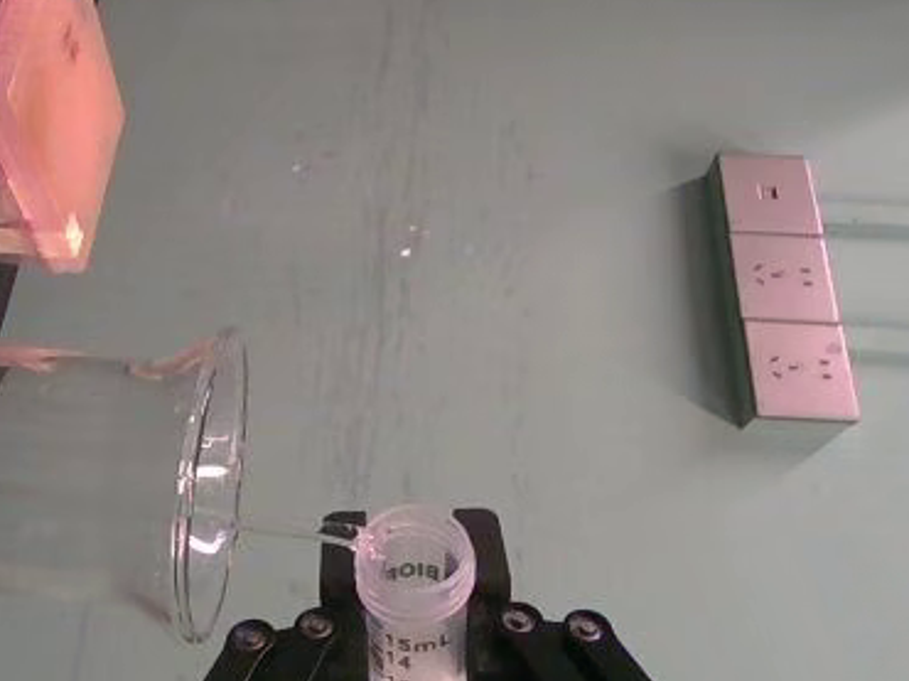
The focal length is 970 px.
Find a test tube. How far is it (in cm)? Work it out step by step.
Location: (411, 549)
Edges: (367, 621), (465, 621)
Size in the image = 465 − 367 = 98 px
Actual size ≈ 1.4 cm
Distance = focal length × actual size / size in the image = 970 × 1.4 / 98 = 13.9 cm
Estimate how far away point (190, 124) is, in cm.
94.0
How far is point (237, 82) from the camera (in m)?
0.968
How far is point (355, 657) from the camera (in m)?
0.136
